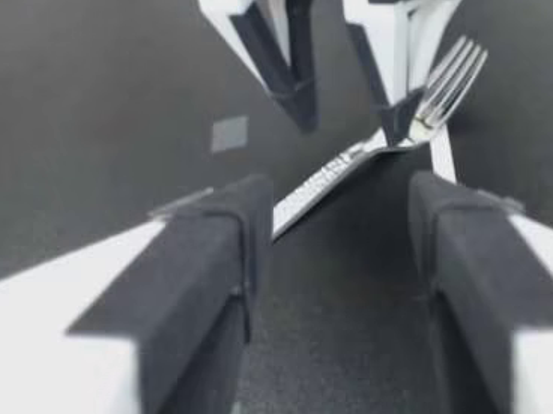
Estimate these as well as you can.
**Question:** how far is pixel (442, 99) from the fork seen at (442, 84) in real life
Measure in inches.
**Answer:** The distance is about 0.4 in.

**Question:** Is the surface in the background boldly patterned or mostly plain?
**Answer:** It is mostly plain, with no bold pattern.

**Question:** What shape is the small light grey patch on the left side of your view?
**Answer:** The patch is roughly square.

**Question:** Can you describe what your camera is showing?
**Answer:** A fork with a pale handle is between the black-and-white fingers of another gripper over a dark surface, with my own gripper's fingers in the foreground.

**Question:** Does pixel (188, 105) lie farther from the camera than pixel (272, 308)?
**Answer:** Yes.

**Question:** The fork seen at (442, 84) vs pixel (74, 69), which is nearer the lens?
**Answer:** Should be the fork seen at (442, 84).

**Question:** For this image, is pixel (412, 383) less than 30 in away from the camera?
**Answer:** Yes.

